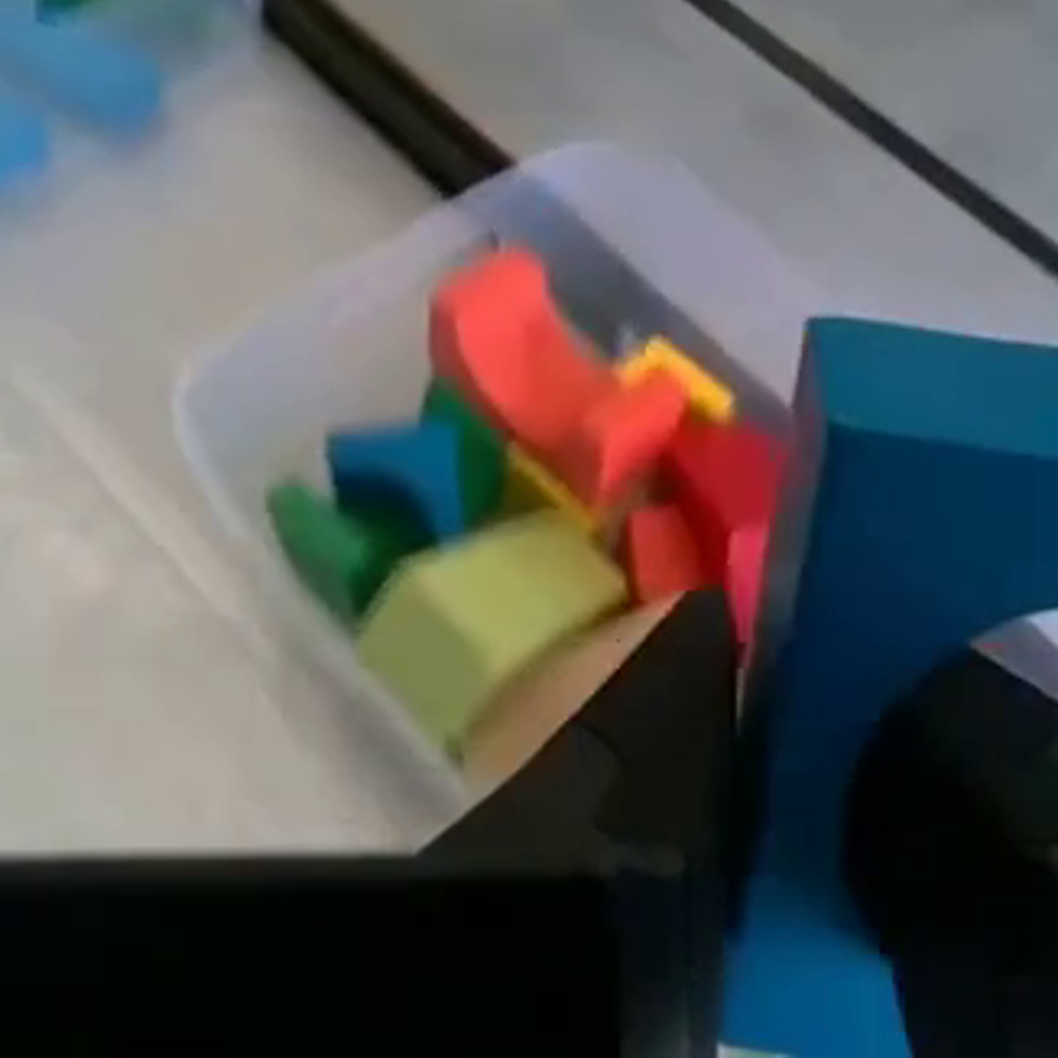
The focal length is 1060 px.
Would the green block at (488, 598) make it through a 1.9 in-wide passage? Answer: yes
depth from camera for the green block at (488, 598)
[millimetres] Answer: It's roughly 230 mm from the lens.
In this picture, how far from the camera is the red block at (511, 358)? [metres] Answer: That's 0.267 m.
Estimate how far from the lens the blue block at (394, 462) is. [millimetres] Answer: It's roughly 255 mm from the lens.
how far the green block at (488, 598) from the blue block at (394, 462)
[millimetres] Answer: The distance is about 48 mm.
